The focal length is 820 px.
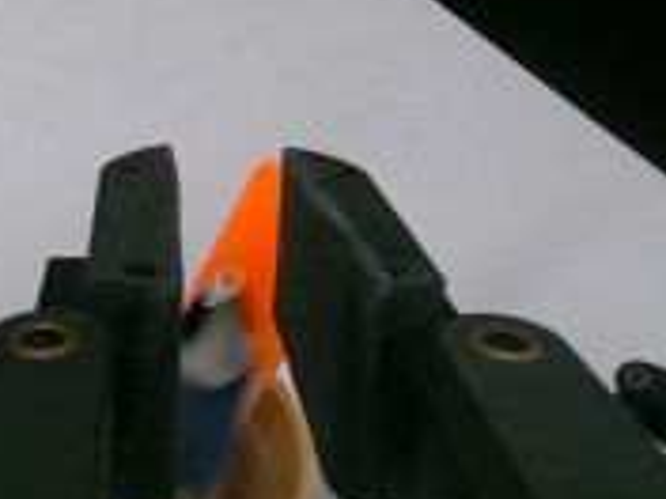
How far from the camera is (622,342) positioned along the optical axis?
0.35 m

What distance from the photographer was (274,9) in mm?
399

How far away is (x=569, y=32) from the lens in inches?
31.64

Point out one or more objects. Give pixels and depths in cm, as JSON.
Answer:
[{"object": "orange marker", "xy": [244, 255], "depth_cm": 14.3}]

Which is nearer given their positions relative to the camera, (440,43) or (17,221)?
(17,221)

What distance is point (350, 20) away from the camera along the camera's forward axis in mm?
415

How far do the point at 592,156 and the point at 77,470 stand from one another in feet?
1.28

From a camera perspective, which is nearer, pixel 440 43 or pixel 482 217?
pixel 482 217

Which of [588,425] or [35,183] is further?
[35,183]

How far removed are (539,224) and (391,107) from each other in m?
0.08

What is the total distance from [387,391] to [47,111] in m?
0.26

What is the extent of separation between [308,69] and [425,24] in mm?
87

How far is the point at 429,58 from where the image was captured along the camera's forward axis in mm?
420

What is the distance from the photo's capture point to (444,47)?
43.0 centimetres

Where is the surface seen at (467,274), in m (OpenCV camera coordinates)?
(0.051, 0.009, 0.340)

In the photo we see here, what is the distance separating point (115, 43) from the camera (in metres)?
0.34

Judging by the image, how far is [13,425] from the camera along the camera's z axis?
0.195ft

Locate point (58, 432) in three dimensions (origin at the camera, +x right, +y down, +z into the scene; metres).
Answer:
(-0.021, 0.014, 0.059)
